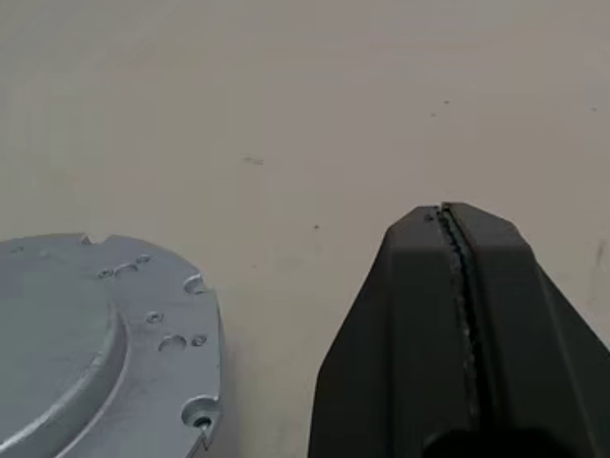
- depth to the short round silver-grey metal drum at (12, 392): 11 centimetres
- depth to the spot at (602, 160): 25 centimetres
- depth to the spot at (292, 220): 24 centimetres
